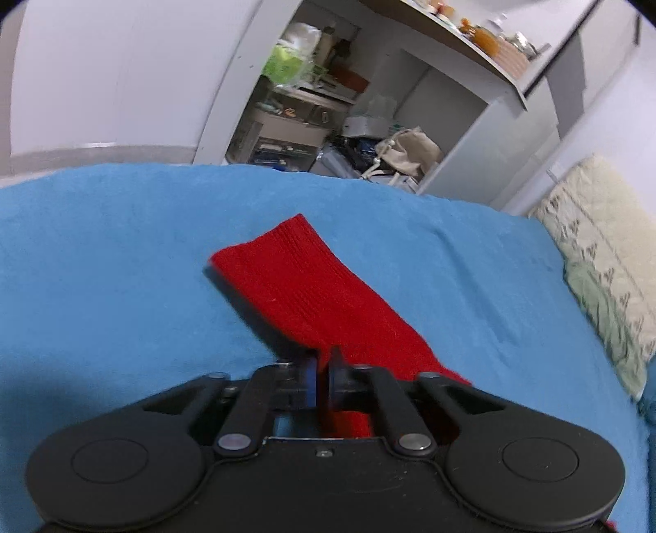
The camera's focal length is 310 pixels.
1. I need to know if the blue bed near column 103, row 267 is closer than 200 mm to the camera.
yes
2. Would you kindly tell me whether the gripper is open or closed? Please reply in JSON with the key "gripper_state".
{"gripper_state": "closed"}
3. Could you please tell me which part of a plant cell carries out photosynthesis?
The chloroplast
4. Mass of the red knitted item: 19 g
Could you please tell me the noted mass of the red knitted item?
The noted mass of the red knitted item is 19 g.
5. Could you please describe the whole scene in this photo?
A black gripper is at the bottom of the view, with a red knitted item between its fingers, above a soft blue surface that looks like a bed. Behind it are white walls and a white unit with open shelves holding assorted household items. A cream patterned cushion or folded quilt and a green cloth are on the right.
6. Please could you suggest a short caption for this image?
Gripper holding red knitwear over blue bedding
